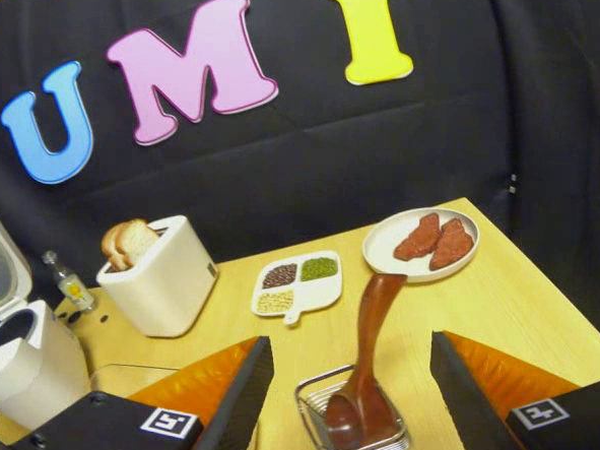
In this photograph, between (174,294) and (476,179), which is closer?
(174,294)

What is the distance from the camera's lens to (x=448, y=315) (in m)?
0.385

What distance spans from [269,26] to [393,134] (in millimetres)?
409

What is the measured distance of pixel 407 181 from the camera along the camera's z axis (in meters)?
0.784

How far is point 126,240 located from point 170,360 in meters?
0.238

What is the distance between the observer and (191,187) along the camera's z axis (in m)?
0.750

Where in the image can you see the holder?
[353, 433]

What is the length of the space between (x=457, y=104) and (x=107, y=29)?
0.909m

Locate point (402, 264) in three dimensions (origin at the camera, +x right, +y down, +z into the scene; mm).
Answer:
(166, 76, 513)

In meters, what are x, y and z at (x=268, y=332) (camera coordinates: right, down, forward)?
(-0.053, 0.191, 0.483)

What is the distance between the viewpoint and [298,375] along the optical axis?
384mm

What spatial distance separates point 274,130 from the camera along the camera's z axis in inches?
27.54

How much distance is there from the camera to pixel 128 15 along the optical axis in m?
0.528

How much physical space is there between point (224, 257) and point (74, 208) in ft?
1.534

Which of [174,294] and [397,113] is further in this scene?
[397,113]

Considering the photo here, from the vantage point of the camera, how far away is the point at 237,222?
0.801m

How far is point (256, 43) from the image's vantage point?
0.598 m

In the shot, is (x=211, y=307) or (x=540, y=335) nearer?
(x=540, y=335)

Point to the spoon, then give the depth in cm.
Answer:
(363, 392), 22.8 cm
